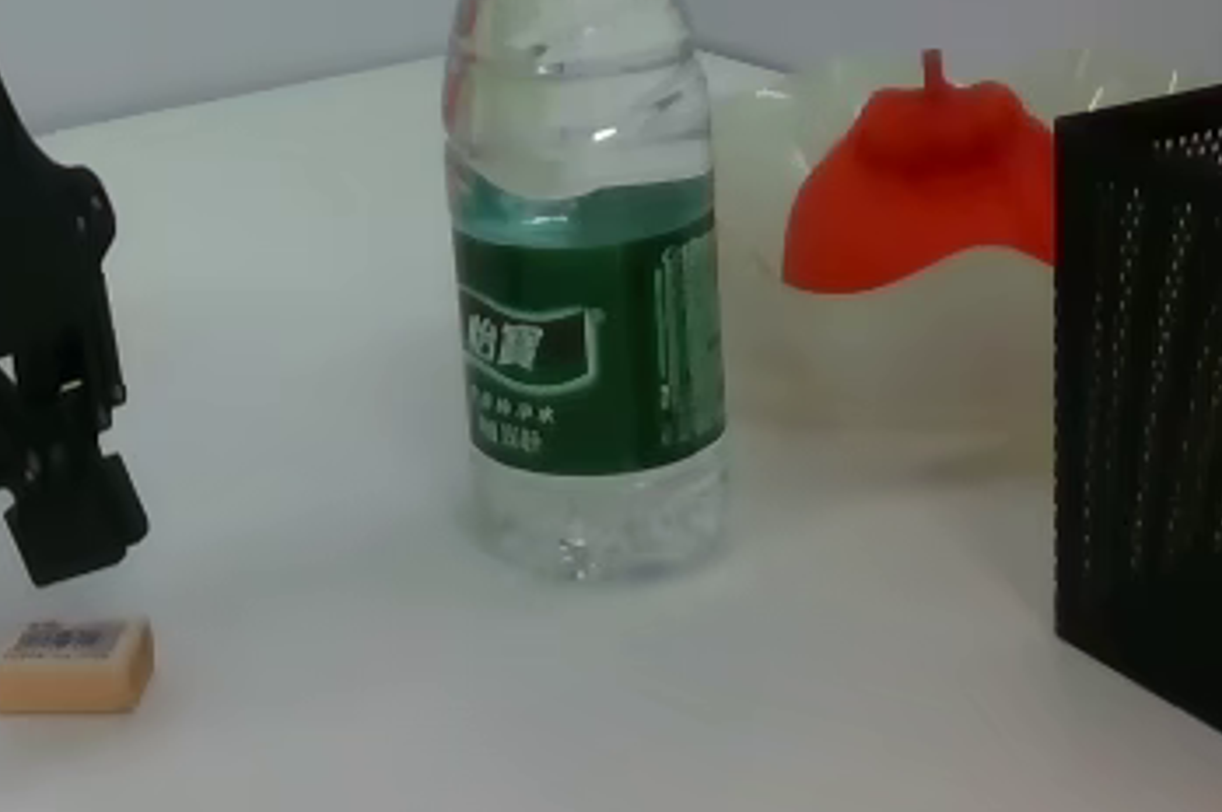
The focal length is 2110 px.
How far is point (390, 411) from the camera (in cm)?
59.3
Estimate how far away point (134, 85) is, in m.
0.970
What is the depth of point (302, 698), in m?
0.443
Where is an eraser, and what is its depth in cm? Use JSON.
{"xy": [75, 666], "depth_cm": 43.8}
